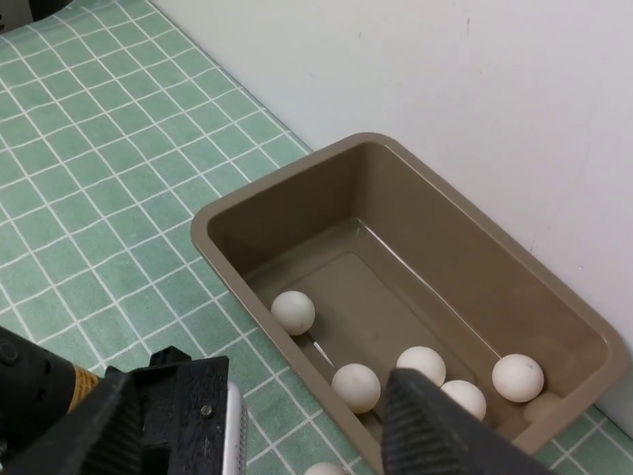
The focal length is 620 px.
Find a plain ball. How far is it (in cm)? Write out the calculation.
Pixel: (355, 382)
Edges: (341, 368), (375, 405)
Apparent size = √((375 - 341)² + (405 - 368)²) = 50 px
True size ≈ 3.9 cm
Depth = focal length · true size / apparent size = 620 · 3.9 / 50 = 48.4 cm
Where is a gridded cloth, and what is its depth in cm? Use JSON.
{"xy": [55, 144], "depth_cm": 69.3}
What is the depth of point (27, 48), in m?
0.790
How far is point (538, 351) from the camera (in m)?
0.526
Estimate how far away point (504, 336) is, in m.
0.549
